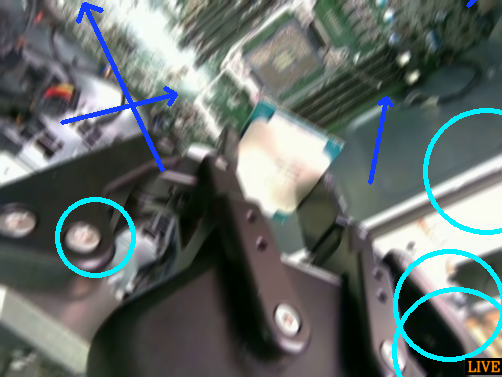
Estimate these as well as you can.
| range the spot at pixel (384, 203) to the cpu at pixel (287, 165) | 0.104 m |
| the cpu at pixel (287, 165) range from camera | 0.146 m |
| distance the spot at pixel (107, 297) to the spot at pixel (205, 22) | 0.266 m |
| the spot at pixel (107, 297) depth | 0.064 m |
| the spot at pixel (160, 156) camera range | 0.099 m |
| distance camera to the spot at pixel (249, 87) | 0.297 m |
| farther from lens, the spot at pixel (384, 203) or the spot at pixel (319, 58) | the spot at pixel (319, 58) |
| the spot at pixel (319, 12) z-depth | 0.264 m |
